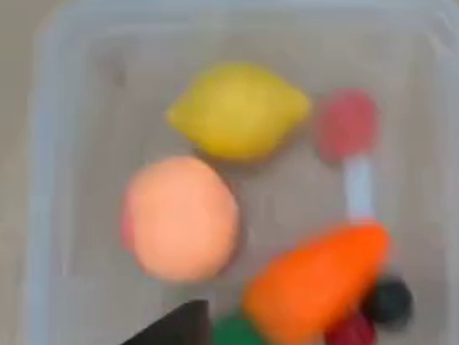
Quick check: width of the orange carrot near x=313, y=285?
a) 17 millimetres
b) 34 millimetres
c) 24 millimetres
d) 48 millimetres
b)
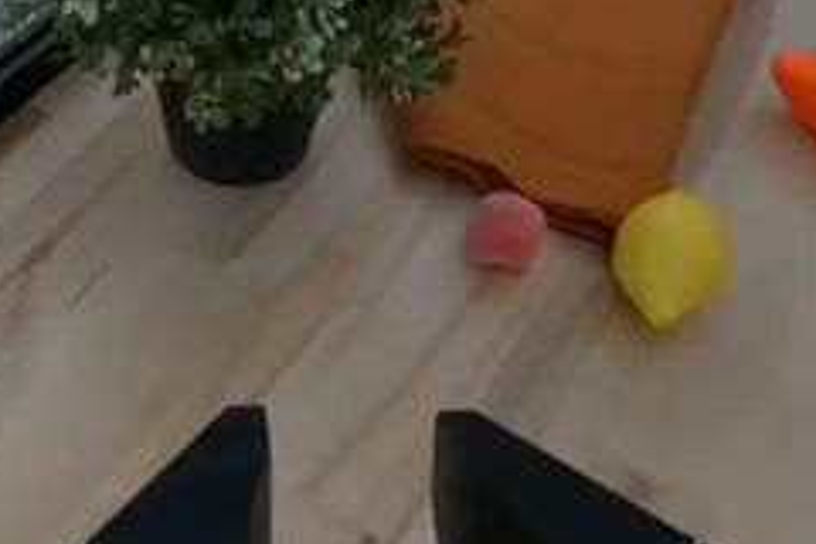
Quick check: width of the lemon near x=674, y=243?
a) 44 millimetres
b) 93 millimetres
a)
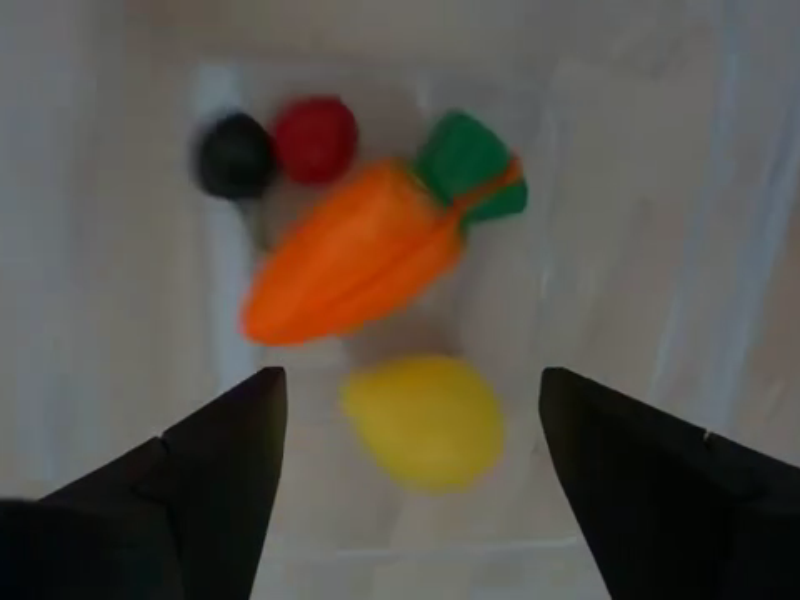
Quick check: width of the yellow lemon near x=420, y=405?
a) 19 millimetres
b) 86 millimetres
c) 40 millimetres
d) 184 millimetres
c)
